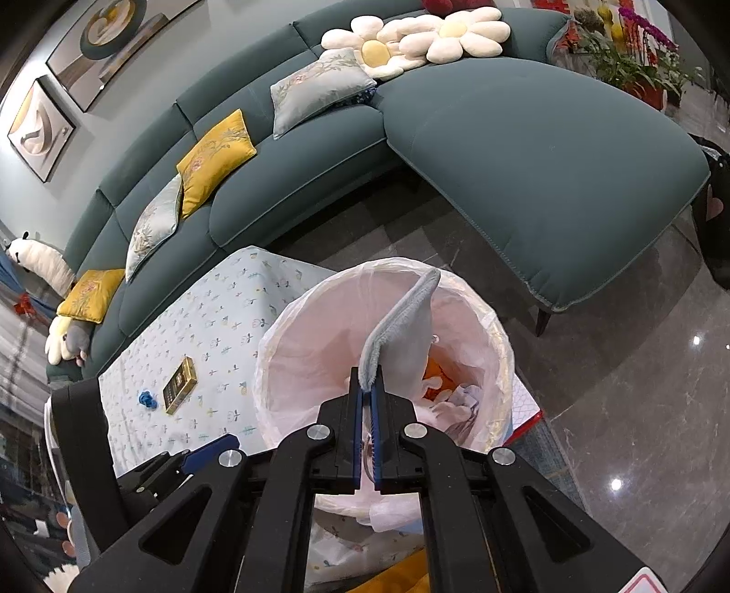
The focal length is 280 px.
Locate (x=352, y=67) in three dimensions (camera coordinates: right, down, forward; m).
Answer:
(-0.054, -0.901, 0.781)

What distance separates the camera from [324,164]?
802mm

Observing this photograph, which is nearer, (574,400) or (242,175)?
(574,400)

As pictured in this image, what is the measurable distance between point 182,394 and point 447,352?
41.3cm

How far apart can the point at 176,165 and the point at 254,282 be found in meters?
1.19

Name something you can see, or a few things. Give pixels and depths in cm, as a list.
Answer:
- grey drawstring pouch (404, 340): 13.6 cm
- teal sofa (525, 151): 39.1 cm

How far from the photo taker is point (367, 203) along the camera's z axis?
113.2 centimetres

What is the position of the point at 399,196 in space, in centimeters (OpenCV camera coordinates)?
(13.4, -44.4, 107.6)

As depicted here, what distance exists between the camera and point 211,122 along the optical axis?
1.01m

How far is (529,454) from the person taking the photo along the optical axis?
1.606 feet

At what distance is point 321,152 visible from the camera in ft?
2.58

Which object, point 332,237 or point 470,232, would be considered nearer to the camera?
point 470,232

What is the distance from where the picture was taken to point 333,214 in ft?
3.89

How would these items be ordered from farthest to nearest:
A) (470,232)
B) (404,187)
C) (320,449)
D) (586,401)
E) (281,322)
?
(404,187), (470,232), (586,401), (281,322), (320,449)

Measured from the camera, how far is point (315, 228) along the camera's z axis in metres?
1.19

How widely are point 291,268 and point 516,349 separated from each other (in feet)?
1.82

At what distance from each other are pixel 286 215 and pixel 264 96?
714mm

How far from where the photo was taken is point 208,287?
49.7 centimetres
